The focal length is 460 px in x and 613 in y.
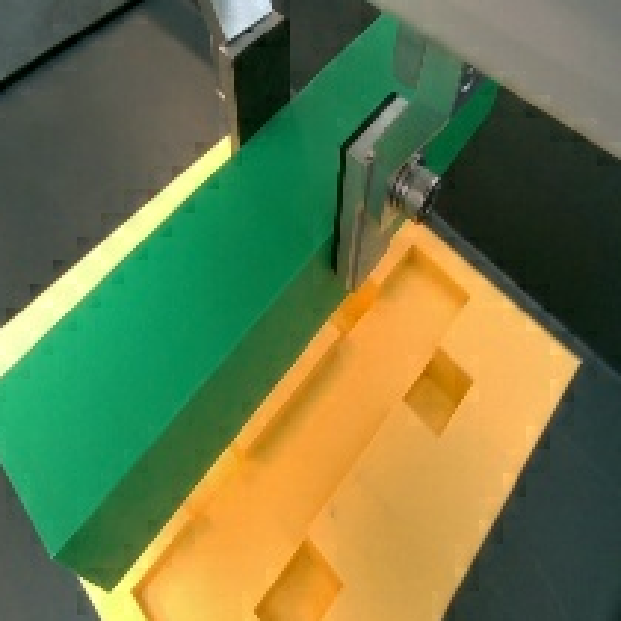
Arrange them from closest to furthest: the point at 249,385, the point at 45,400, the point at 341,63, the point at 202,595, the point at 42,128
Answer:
the point at 45,400 → the point at 249,385 → the point at 341,63 → the point at 202,595 → the point at 42,128

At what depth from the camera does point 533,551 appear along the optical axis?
10.32 inches

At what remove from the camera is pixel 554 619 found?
0.249 meters

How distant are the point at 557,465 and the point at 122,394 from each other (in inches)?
10.56

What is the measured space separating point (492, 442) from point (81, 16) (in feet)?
1.484

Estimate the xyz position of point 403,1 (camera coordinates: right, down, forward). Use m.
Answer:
(0.014, -0.035, 0.069)

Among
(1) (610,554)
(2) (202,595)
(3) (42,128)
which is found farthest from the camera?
(3) (42,128)

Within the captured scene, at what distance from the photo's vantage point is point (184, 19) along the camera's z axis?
1.489ft

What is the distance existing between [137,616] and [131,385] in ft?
0.400

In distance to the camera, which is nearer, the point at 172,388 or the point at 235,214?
the point at 172,388

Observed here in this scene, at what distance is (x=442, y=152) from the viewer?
173mm

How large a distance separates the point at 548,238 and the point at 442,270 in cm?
8.0

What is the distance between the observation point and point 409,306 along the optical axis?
0.273 meters

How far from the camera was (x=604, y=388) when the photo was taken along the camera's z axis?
1.008 feet

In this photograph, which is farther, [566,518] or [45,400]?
[566,518]

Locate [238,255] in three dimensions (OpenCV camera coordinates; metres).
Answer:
(-0.019, -0.011, 0.120)

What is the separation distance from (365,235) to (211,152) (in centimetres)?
21.0

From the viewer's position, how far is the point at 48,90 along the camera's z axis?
40.2 cm

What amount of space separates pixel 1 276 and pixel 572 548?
0.388 m

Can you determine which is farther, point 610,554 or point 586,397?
point 586,397

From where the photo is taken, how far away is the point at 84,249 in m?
0.330

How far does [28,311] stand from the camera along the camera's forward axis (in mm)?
244

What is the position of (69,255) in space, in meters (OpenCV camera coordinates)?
(-0.176, -0.030, 0.326)
